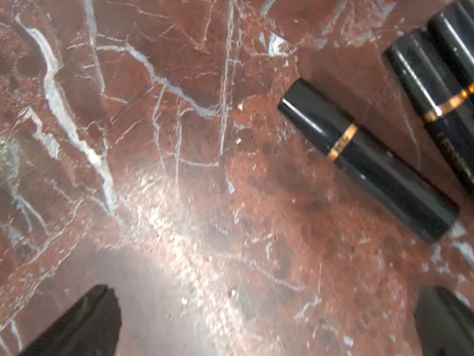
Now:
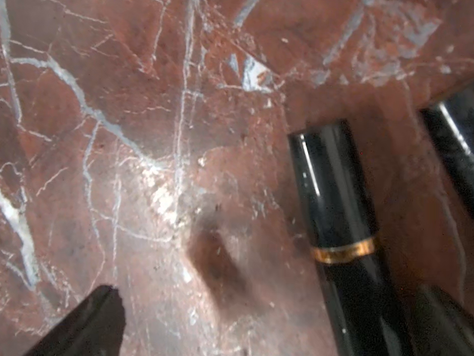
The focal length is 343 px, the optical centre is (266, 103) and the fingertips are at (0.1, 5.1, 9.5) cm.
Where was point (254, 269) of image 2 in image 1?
[280, 176]
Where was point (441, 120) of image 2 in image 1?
[395, 55]
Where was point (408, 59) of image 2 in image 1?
[376, 28]
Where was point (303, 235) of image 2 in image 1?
[313, 149]
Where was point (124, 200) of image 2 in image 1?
[183, 140]
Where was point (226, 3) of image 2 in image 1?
out of view
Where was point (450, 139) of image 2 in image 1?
[402, 66]
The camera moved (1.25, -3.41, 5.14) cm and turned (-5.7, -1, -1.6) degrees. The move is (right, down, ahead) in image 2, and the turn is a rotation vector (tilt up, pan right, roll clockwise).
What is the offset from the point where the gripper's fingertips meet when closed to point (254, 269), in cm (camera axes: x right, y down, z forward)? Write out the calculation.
Same point in image 1: (280, 176)
Lens distortion: small
With the camera's turn undone = (280, 176) rotated by (5.7, 1, 1.6) degrees = (284, 141)
Disparity in y = 141 − 269 = -128 px
Pixels from centre = 141 − 103 = 38 px
Depth = (focal length × move down − pixels from centre × move ahead) / disparity = (343 × (-3.41) − 38 × 5.14) / (-128) = (-1169.63 − 195.32) / (-128) = -1364.95 / (-128) = 10.7 cm
Right of the camera ≈ -0.3 cm
Down from the camera ≈ 4.8 cm
Offset = (right, down, depth) − fingertips = (-0.3, 4.8, 10.7) − (0.1, 5.1, 9.5) = (-0.4, -0.3, 1.2) cm
If I closed now, would that point be between the fingertips? maybe
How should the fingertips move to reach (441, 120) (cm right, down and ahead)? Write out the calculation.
Same point in image 1: (395, 55)
Lens distortion: small
With the camera's turn undone = (395, 55) rotated by (5.7, 1, 1.6) degrees = (406, 23)
Disparity in y = 23 − 120 = -97 px
Pixels from centre = 23 − 103 = -80 px
Depth = (focal length × move down − pixels from centre × move ahead) / disparity = (343 × (-3.41) − (-80) × 5.14) / (-97) = (-1169.63 − (-411.2)) / (-97) = -758.43 / (-97) = 7.8 cm
Right of the camera = (x − centre x) × depth / focal length = (441 − 266) × 7.8 / 343 = 4.0 cm
Down from the camera = (y − centre y) × depth / focal length = (120 − 103) × 7.8 / 343 = 0.4 cm
Offset = (right, down, depth) − fingertips = (4.0, 0.4, 7.8) − (0.1, 5.1, 9.5) = (3.9, -4.7, -1.7) cm
If I closed now, would that point be between the fingertips? no
